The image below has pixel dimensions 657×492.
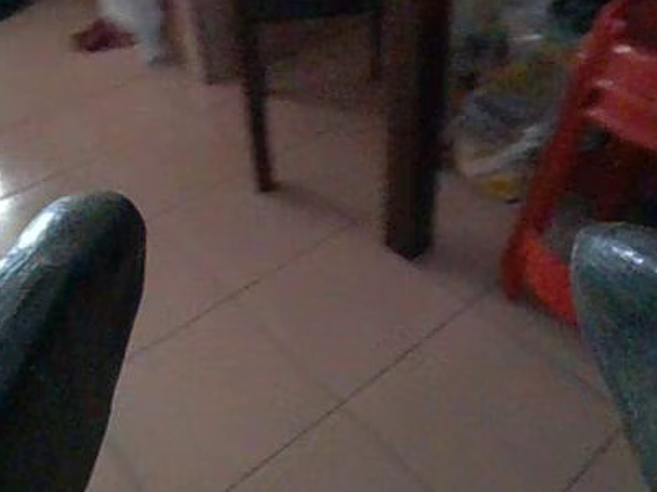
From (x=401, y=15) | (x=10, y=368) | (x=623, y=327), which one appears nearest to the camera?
(x=10, y=368)

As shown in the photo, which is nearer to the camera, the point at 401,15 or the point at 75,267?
the point at 75,267

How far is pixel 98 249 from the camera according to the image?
8.2 cm

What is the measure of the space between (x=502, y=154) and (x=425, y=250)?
22.6 cm

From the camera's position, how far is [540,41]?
3.240 feet

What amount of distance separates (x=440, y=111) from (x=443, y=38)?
0.115 metres

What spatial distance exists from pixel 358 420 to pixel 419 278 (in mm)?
279

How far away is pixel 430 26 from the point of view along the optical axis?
0.862 m

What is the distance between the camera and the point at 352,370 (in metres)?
0.977

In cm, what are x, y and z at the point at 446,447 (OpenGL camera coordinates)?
(15.6, -26.3, -89.3)

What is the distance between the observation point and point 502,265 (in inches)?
41.55

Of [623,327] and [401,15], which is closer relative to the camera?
[623,327]

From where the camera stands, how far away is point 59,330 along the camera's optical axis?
0.231 ft

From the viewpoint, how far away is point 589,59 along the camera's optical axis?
81.4 centimetres

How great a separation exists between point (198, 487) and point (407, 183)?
0.519 metres

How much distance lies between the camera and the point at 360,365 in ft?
3.219

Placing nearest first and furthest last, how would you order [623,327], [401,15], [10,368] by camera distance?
[10,368], [623,327], [401,15]

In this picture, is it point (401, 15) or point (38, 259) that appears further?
point (401, 15)

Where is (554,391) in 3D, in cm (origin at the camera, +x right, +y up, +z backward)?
(31.6, -20.2, -94.1)

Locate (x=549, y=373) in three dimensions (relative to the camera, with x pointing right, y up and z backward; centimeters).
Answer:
(31.7, -18.1, -96.2)

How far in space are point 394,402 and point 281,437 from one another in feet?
0.531

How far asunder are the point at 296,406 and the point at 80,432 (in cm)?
88.3

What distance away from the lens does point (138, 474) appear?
877 millimetres
